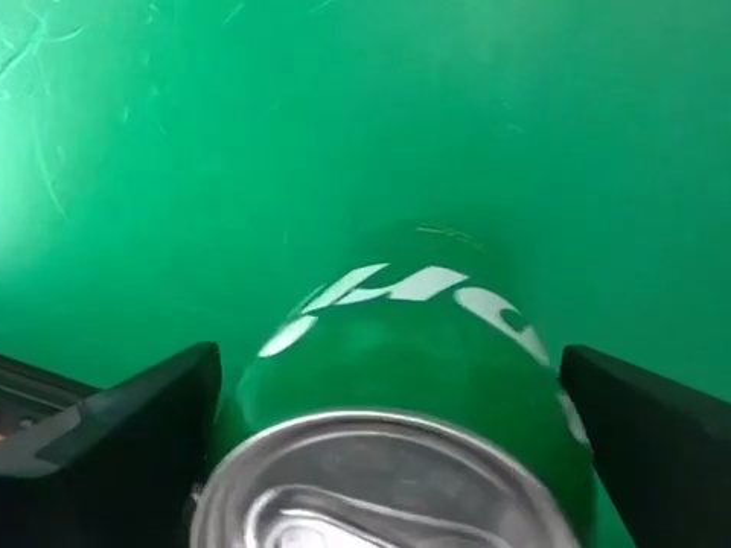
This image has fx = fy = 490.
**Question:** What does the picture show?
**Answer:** A green can with white lettering and a silver top sits between two dark gripper fingers, against a scuffed green surface.

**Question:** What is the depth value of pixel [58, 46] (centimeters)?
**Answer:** Approximately 16.8 cm

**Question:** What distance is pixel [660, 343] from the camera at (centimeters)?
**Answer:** Approximately 17.1 cm

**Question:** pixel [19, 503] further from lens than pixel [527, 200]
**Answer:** Nope

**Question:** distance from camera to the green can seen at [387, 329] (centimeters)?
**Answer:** Approximately 6.9 cm

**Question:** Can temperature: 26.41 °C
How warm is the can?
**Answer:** 26.41 °C

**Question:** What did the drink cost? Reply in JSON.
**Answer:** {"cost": null, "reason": "can't tell from the photo"}

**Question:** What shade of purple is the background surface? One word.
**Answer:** Green

